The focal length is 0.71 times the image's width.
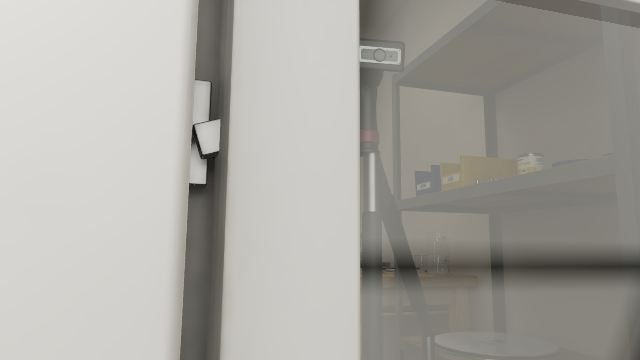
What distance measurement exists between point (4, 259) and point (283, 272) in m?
0.064

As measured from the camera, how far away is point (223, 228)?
12.7cm

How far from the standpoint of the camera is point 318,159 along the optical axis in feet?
0.439

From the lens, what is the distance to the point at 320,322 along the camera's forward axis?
0.127m

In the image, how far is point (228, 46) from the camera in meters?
0.143

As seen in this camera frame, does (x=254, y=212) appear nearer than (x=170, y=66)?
No

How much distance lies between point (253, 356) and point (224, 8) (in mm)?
123

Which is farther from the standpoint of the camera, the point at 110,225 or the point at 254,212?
the point at 254,212

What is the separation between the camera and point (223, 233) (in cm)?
12.6

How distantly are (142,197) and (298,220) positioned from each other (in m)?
0.045

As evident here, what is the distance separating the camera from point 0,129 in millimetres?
93

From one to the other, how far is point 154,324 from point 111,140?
41 mm

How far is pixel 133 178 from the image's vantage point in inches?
3.92

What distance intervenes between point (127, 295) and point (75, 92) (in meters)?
0.045

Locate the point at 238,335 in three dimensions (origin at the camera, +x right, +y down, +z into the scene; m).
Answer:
(-0.022, 0.041, 0.120)

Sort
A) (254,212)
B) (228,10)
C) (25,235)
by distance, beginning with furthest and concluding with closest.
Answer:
(228,10), (254,212), (25,235)

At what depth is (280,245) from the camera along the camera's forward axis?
5.00 inches

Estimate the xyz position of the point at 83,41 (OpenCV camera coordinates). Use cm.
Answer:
(-5.2, -3.0, 10.0)

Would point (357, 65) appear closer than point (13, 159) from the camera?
No

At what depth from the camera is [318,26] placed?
140mm

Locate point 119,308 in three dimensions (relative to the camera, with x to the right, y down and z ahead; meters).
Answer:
(-0.042, 0.027, 0.095)

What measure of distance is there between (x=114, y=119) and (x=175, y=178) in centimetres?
1.8

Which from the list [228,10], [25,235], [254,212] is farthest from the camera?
[228,10]
